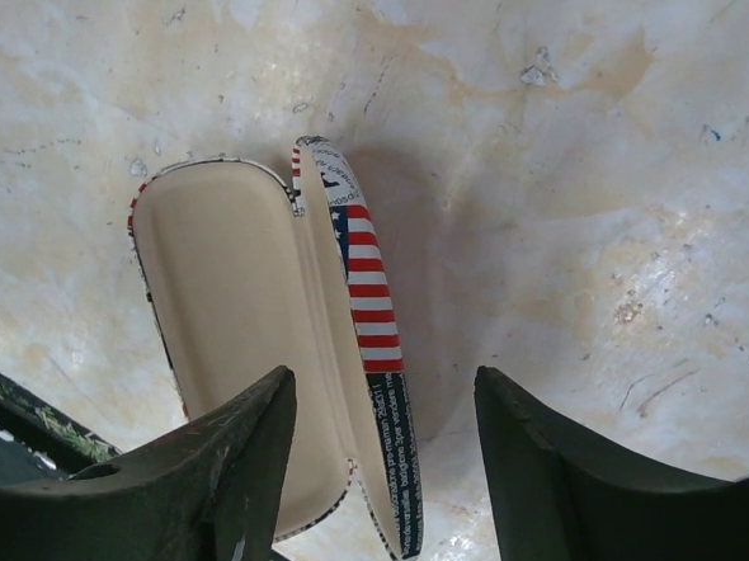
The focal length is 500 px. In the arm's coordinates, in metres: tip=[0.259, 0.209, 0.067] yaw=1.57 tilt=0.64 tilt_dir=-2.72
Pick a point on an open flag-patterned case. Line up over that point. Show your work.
Open flag-patterned case: at (249, 330)
Going straight down, the gripper lands at: (395, 367)
Offset right in the image ≈ -0.069 m
Offset up in the image ≈ -0.004 m
Image right, in the arm's axes = (cos(yaw), sin(yaw)) = (cos(1.57), sin(1.57)) = (0.001, 1.000)
Image up, in the arm's axes = (-sin(yaw), cos(yaw)) = (-1.000, 0.001)
Move = offset right * image right + offset up * image up = -0.069 * (0.001, 1.000) + (-0.004) * (-1.000, 0.001) = (0.004, -0.069) m
New position = tip + move = (0.259, 0.209) + (0.004, -0.069) = (0.263, 0.140) m
Distance to move = sqrt(0.004^2 + (-0.069)^2) = 0.069 m
Lined up already (within 0.02 m)? 0.069 >= 0.02, so no
